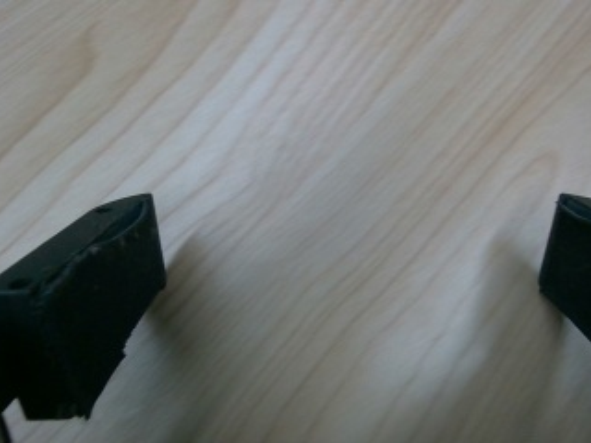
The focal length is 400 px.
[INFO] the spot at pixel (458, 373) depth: 86 mm
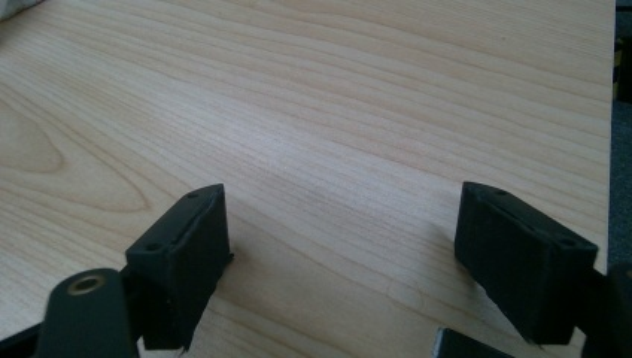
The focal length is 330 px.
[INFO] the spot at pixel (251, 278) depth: 100 mm
